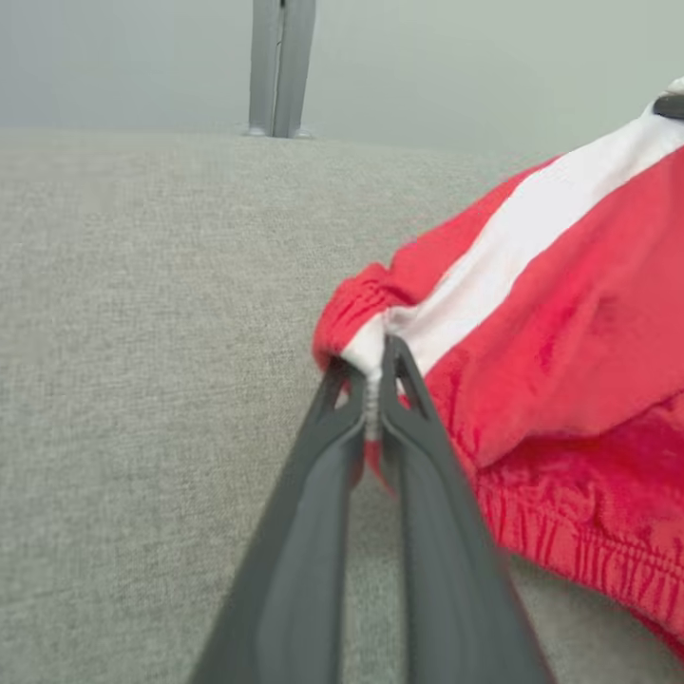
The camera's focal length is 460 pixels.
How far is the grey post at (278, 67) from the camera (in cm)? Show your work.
True span ≈ 7.4 cm
Edges: (251, 66), (308, 69)
Apparent span = sqrt((308 - 251)^2 + (69 - 66)^2) = 57 px
Distance = focal length * true span / apparent span = 460 * 7.4 / 57 = 59.7 cm
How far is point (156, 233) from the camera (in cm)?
22.5
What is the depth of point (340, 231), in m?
0.25
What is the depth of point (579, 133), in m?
0.84
